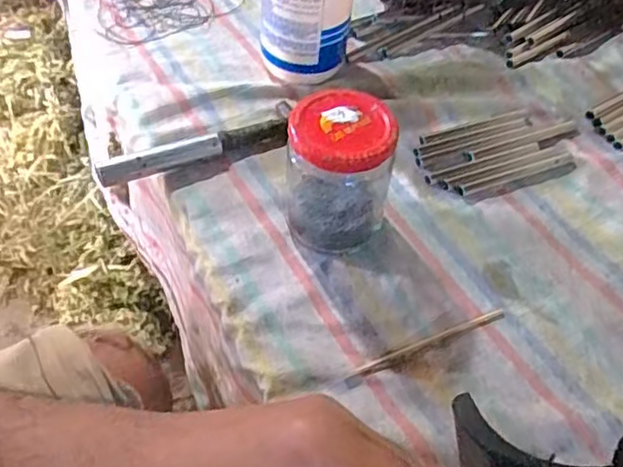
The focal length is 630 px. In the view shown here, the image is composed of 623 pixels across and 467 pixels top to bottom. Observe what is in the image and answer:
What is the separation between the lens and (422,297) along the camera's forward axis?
41.3 centimetres

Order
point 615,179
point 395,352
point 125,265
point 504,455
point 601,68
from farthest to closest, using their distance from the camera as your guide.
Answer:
point 125,265 → point 601,68 → point 615,179 → point 395,352 → point 504,455

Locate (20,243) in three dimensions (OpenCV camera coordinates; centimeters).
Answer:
(-46.0, 1.5, 100.3)

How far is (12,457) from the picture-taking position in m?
0.22

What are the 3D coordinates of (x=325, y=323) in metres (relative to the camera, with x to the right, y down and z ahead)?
(0.009, 0.056, 0.396)

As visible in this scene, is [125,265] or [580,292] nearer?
[580,292]

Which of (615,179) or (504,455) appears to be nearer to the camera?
(504,455)

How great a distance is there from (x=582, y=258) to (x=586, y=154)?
0.10 m

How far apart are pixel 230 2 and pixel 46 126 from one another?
1.723 ft

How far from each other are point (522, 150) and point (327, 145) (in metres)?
0.20

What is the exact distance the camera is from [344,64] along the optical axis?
548 millimetres

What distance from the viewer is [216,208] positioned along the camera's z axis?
0.45m

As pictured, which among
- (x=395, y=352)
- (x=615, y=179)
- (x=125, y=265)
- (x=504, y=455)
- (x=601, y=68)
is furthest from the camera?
(x=125, y=265)

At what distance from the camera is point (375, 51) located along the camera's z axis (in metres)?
0.57

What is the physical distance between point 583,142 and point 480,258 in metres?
0.15

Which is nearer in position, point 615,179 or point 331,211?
point 331,211

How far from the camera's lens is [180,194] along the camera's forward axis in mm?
456

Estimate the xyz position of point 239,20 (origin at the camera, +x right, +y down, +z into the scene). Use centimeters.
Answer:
(-6.7, -20.0, 59.6)

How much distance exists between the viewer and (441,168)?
18.85 inches

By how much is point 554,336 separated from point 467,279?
64 mm

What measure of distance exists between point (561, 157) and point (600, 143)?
1.45 inches

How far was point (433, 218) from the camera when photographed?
45.5 cm

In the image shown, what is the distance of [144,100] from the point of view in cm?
52.0
